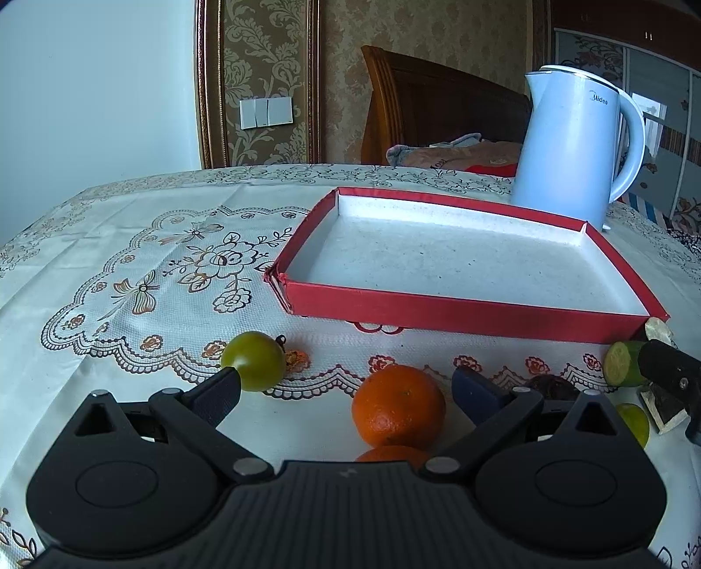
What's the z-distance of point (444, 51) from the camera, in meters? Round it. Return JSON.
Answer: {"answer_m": 1.29}
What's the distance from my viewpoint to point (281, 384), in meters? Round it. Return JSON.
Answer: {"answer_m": 0.18}
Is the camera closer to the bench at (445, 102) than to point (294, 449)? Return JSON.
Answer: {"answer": false}
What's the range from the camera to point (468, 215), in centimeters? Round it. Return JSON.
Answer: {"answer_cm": 35}
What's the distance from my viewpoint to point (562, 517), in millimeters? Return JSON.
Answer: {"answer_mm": 38}
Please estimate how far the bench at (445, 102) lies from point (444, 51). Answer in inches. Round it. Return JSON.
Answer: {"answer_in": 14}
